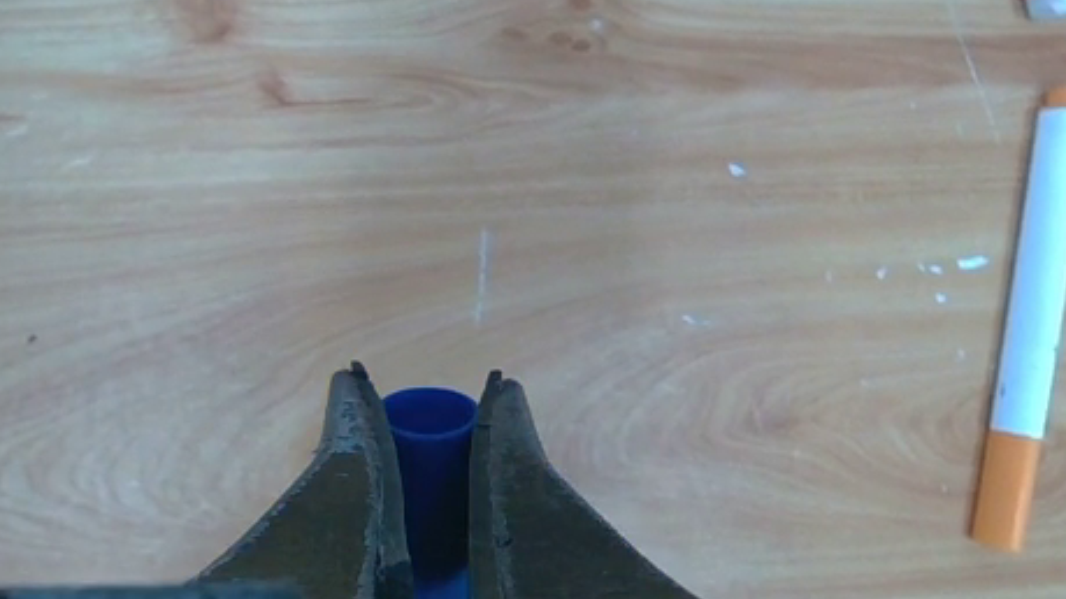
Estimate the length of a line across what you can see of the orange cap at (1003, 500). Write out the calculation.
Actual span ≈ 2.9 cm
Edge pixels: (995, 547), (1015, 435)
Span in pixels = √((1015 − 995)² + (547 − 435)²) = 114 px
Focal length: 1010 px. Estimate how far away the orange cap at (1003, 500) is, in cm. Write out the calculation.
Distance from the camera = focal length × actual span ÷ span in pixels = 1010 × 2.9 ÷ 114 = 25.7 cm
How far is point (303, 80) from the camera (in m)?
0.239
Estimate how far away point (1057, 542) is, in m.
0.267
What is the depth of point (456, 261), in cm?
24.4
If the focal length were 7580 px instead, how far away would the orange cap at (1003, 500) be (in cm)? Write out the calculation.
Distance from the camera = focal length × actual span ÷ span in pixels = 7580 × 2.9 ÷ 114 = 192.8 cm
